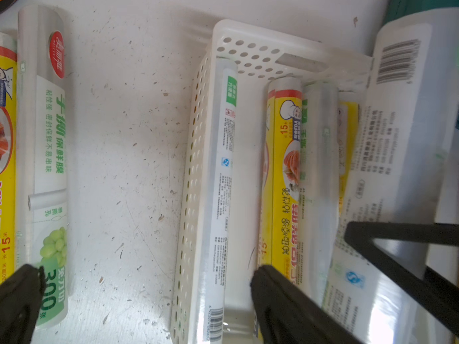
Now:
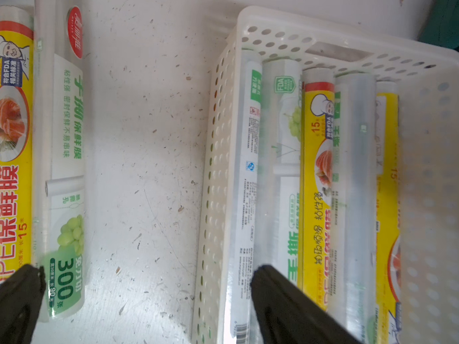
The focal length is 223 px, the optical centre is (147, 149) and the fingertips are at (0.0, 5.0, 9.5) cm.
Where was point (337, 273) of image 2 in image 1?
[304, 263]
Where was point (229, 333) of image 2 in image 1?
[202, 332]
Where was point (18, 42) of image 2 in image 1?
[2, 65]
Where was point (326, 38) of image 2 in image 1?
[292, 51]
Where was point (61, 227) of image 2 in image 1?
[43, 239]
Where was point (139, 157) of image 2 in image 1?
[120, 169]
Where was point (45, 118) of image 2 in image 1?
[28, 136]
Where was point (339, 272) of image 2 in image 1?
[305, 263]
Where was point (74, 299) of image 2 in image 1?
[57, 310]
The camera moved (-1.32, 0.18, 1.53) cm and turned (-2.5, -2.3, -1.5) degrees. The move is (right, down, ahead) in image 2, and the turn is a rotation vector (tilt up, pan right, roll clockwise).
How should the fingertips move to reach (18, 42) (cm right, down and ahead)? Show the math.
Match in image 1: (2, 65)
Lens distortion: small, but non-square pixels can throw off triangulation
Estimated depth ≈ 21.9 cm
Right of the camera ≈ -12.7 cm
Down from the camera ≈ -9.8 cm
From the fingertips = (right, down, depth) - fingertips = (-12.7, -9.8, 21.9) - (0.0, 5.0, 9.5) = (-12.7, -14.8, 12.4) cm
Is that point where the fingertips would close? no
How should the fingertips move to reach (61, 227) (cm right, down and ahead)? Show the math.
Match in image 1: (43, 239)
Lens distortion: small
With the camera's turn undone = (43, 239) rotated by (2.5, 2.3, 1.5) degrees = (53, 224)
Disparity in x = 53 - 61 = -8 px, too small to triangulate
Estimated depth ≈ 19.7 cm
Right of the camera ≈ -7.6 cm
Down from the camera ≈ 6.4 cm
From the fingertips = (right, down, depth) - fingertips = (-7.6, 6.4, 19.7) - (0.0, 5.0, 9.5) = (-7.6, 1.4, 10.2) cm
Is that point where the fingertips would close? no
